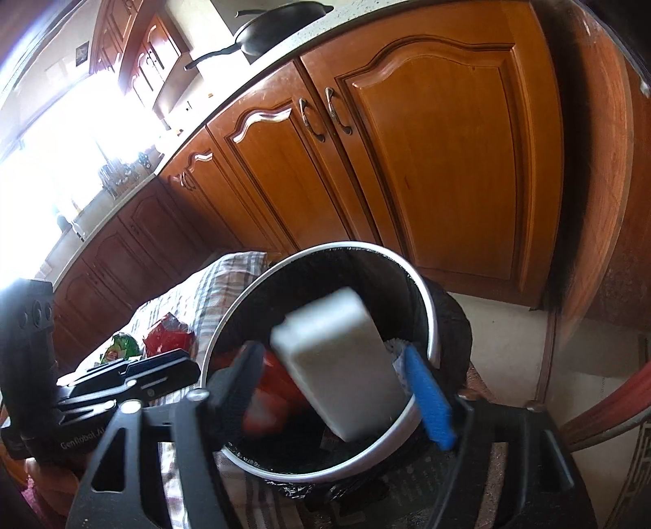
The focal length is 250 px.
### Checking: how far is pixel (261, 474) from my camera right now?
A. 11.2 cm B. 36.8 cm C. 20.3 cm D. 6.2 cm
A.

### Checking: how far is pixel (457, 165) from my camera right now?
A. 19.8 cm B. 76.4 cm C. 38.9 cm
C.

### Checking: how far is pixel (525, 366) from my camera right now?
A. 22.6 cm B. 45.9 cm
B.

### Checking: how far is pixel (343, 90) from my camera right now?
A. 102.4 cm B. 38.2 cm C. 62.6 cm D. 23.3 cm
B.

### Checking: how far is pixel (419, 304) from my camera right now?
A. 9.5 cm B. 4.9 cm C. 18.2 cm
C.

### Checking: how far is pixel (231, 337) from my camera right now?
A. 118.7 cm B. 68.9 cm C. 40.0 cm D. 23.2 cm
D.

